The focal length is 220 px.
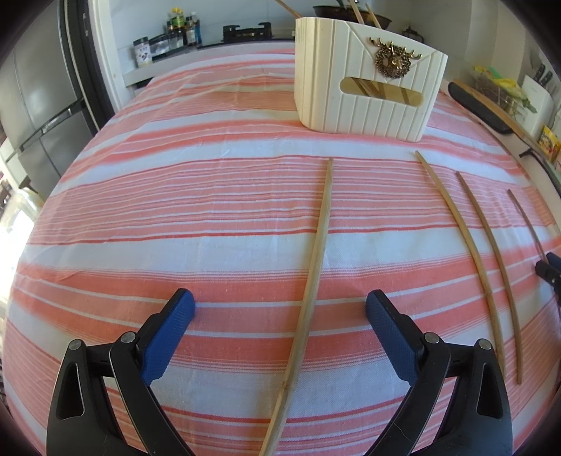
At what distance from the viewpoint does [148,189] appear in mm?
162

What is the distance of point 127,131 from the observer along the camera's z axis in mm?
239

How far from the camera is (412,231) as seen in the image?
13.6 cm

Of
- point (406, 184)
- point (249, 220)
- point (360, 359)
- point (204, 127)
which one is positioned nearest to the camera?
point (360, 359)

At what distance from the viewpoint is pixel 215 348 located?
0.096 meters

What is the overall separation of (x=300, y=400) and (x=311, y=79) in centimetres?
24.2

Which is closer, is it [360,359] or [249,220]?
[360,359]

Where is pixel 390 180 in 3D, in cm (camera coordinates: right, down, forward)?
(9.6, -4.5, 16.6)

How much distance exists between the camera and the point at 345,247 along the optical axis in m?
0.130

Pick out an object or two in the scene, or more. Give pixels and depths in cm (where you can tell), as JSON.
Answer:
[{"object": "cloth", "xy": [210, 210], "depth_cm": 14.7}, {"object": "fridge", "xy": [38, 98]}, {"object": "white ribbed holder", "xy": [365, 80], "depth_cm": 15.6}, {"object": "pale chopstick", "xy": [310, 290], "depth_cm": 11.4}]

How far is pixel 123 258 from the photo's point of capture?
0.408 feet

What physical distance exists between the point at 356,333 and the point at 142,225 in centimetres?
16.0

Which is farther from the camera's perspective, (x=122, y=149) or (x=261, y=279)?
(x=122, y=149)

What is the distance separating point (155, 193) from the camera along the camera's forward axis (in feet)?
0.524

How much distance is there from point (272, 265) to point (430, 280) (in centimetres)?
10.4

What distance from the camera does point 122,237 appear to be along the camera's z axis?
0.134m

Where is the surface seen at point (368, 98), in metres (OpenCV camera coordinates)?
(0.089, -0.132, 0.171)

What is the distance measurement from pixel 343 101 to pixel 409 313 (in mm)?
190
